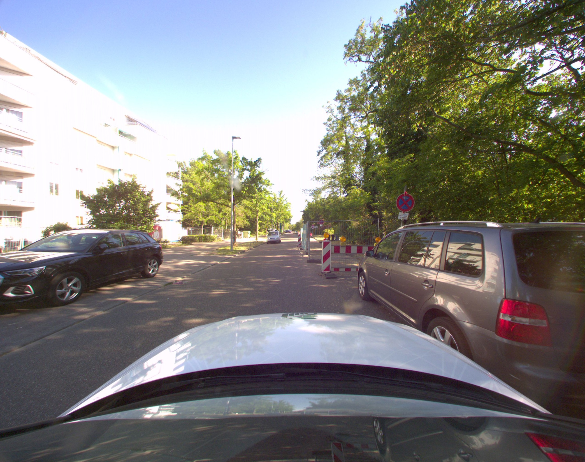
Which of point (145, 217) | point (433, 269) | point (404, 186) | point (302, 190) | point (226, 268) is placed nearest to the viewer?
point (433, 269)

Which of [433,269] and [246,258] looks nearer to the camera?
[433,269]

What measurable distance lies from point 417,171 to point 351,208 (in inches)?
288

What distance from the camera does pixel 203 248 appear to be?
740 inches

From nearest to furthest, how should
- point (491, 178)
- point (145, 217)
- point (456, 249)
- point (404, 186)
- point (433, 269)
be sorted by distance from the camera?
point (456, 249) → point (433, 269) → point (491, 178) → point (404, 186) → point (145, 217)

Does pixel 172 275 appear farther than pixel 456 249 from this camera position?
Yes

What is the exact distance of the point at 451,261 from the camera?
2322 millimetres

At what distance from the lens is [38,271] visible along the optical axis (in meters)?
4.28

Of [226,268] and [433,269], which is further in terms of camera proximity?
[226,268]

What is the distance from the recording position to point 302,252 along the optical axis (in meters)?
15.5

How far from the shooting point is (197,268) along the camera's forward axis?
9175 mm

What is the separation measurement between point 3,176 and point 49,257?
22789 millimetres

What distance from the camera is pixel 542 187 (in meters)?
7.27

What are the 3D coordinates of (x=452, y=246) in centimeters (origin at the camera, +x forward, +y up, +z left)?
(235, -18, -167)

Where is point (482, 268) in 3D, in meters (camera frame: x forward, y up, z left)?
(1.89, -0.33, -1.60)

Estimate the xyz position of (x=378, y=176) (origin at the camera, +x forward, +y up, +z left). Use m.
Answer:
(10.01, 2.43, -3.73)

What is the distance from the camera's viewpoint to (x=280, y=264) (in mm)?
9946

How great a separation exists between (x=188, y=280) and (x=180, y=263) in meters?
3.65

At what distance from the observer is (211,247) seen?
19244 millimetres

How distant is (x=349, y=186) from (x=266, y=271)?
1496 centimetres

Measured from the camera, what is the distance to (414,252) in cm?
303

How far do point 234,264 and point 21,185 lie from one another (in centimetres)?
2208

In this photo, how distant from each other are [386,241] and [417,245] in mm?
1136
